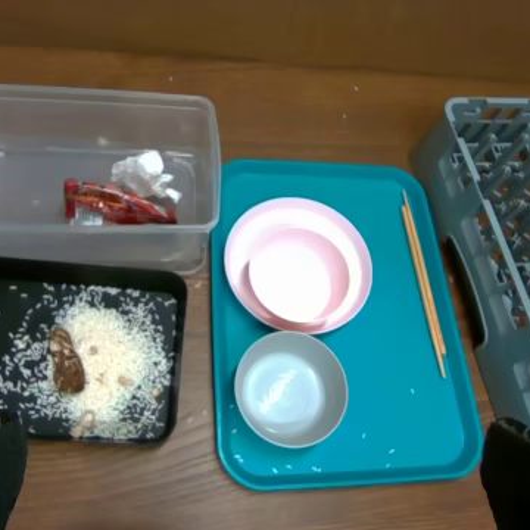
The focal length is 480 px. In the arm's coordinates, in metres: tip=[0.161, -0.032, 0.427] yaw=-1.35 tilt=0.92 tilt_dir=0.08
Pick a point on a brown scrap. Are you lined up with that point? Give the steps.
Brown scrap: at (69, 370)
Spot straight below the gripper: (175, 484)
Gap right in the picture ~ -0.116 m
Gap up in the picture ~ 0.104 m
Picture right, in the arm's axes = (cos(yaw), sin(yaw)) = (cos(-1.35), sin(-1.35)) = (0.219, -0.976)
Picture up, in the arm's axes = (-sin(yaw), cos(yaw)) = (0.976, 0.219)
Move = gap right * picture right + gap up * picture up = -0.116 * (0.219, -0.976) + 0.104 * (0.976, 0.219) = (0.076, 0.136) m
Target = tip + move = (0.161, -0.032) + (0.076, 0.136) = (0.237, 0.104) m
Length of the move = sqrt(0.076**2 + 0.136**2) = 0.156 m
Lined up (within 0.02 m)? 0.156 >= 0.02, so no
